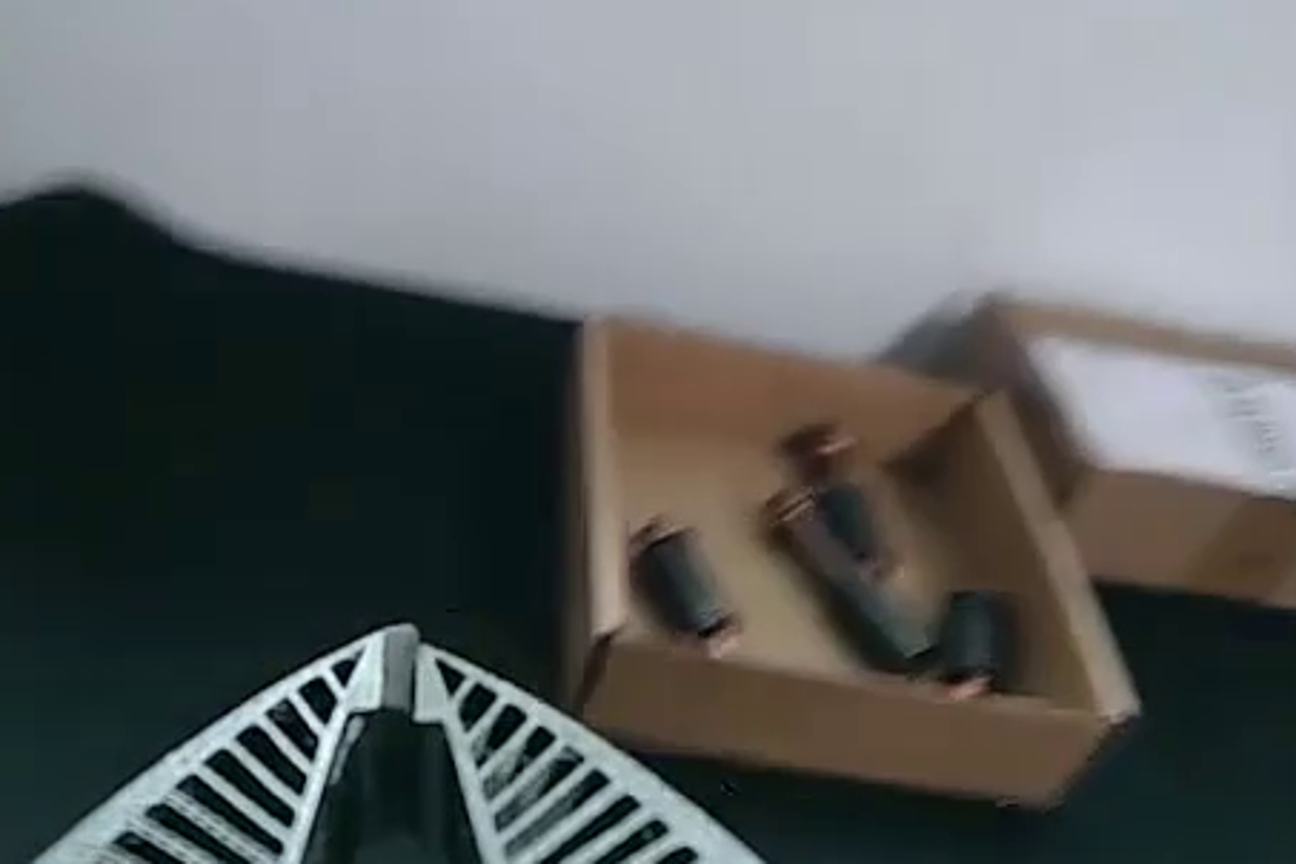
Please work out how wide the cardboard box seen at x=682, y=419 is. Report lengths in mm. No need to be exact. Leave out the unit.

195

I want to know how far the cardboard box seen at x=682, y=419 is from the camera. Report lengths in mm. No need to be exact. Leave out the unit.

562

